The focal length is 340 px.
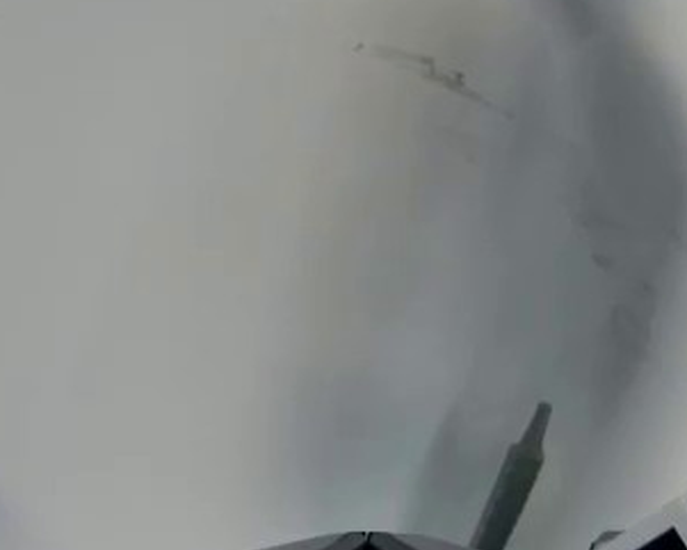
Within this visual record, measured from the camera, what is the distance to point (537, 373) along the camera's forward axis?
27.5 centimetres

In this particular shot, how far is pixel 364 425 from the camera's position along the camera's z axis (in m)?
0.261

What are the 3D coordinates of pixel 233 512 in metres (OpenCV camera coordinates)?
(-0.102, 0.203, 0.249)

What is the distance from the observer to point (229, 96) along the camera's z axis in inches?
10.30

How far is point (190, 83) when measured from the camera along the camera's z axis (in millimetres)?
260

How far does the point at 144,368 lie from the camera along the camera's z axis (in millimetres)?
250

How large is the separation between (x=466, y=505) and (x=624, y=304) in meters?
0.256

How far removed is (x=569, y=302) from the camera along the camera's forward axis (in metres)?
0.280

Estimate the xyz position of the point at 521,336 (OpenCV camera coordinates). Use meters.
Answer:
(0.155, 0.048, 0.275)

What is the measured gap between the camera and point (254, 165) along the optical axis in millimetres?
262

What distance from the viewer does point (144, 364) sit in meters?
0.250

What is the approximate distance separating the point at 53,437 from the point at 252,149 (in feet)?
0.983

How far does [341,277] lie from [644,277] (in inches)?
12.17

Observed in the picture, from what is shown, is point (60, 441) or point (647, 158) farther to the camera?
point (647, 158)

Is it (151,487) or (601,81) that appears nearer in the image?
(151,487)

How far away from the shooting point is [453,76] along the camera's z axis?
0.276 m

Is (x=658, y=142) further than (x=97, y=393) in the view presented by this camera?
Yes

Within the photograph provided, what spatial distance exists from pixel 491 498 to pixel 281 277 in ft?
0.933

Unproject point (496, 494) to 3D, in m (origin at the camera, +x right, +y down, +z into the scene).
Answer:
(0.150, 0.206, 0.268)

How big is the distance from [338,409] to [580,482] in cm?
28.4
